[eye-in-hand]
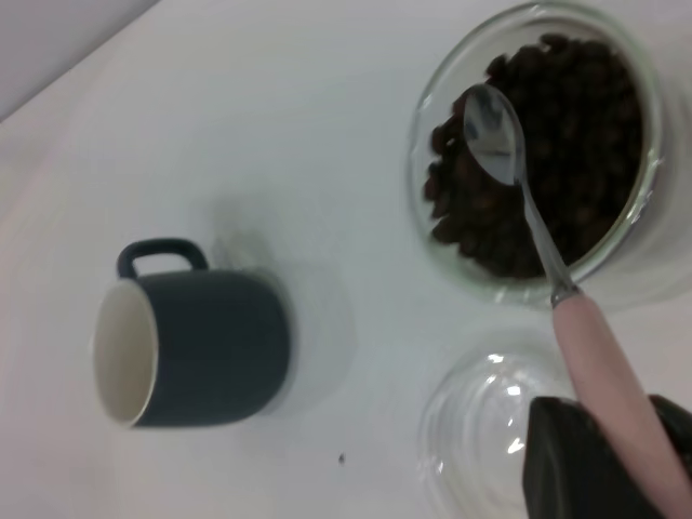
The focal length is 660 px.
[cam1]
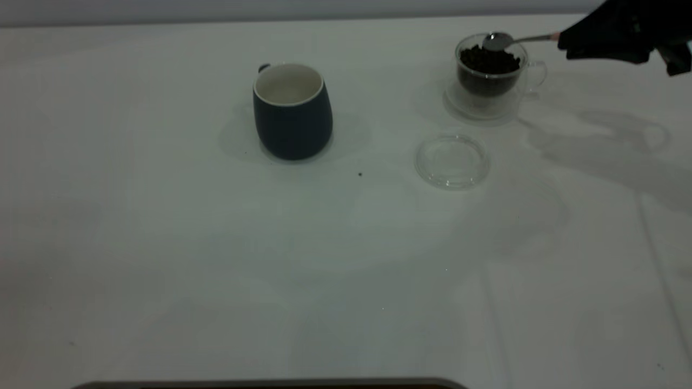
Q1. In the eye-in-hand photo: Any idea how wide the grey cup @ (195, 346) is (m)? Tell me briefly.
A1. Best guess: 0.112 m.

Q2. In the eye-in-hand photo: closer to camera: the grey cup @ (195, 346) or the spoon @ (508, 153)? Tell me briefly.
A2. The spoon, I think.

